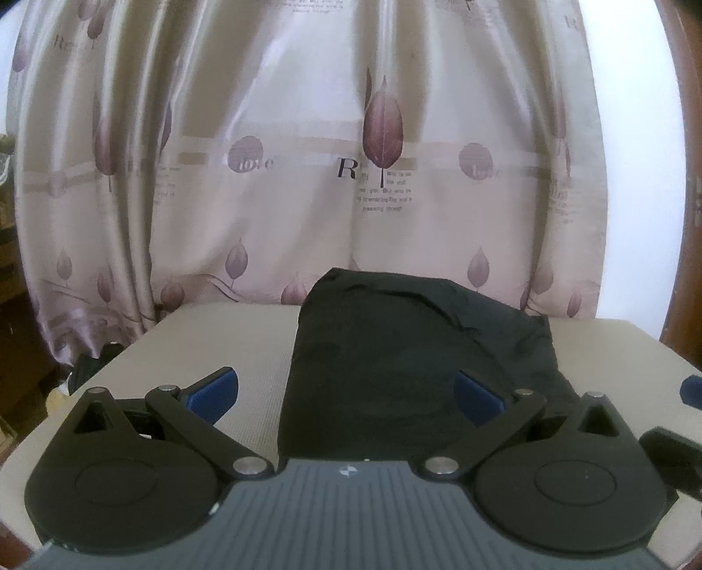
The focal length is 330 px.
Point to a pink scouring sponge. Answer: can't see any pink scouring sponge
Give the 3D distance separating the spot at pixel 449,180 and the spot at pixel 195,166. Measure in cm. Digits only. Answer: 50.9
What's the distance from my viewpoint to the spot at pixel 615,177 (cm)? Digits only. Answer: 59.3
